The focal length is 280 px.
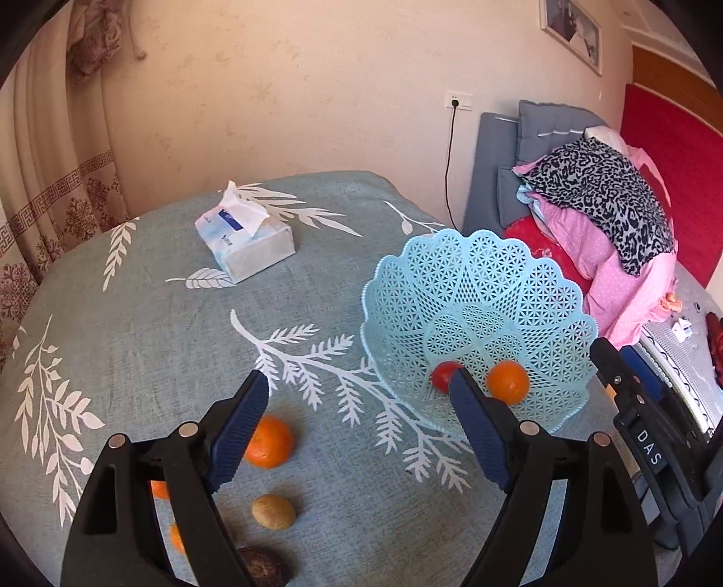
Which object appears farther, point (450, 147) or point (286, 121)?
point (450, 147)

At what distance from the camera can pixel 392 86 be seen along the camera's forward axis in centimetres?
92.4

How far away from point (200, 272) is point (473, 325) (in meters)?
0.33

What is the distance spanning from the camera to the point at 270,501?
135 millimetres

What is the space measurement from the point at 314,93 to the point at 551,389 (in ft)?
3.74

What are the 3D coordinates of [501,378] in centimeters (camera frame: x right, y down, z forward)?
(11.0, 6.2, 18.8)

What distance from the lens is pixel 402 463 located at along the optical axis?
0.18 meters

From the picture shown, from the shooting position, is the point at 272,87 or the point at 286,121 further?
the point at 286,121

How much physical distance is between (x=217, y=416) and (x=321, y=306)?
212 millimetres

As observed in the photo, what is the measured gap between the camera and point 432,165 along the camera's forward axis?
126.0 cm

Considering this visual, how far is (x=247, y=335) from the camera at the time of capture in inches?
10.01

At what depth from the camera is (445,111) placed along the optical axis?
1076 mm

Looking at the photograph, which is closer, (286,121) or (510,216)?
(286,121)

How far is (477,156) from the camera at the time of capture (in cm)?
127.6

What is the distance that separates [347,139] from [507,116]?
0.92 meters

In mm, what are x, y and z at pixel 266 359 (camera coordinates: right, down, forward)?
(-82, 55, 237)

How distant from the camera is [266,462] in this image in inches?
6.16

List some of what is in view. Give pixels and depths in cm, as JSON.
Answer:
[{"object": "yellowish fruit", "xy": [273, 510], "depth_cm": 13.0}, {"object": "tissue box", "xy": [244, 243], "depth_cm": 28.7}, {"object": "orange", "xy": [269, 441], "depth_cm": 16.0}, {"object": "small red fruit", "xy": [442, 375], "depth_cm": 20.6}, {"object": "table", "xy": [135, 324], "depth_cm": 25.0}, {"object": "blue lattice basket", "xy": [474, 288], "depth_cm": 28.1}]
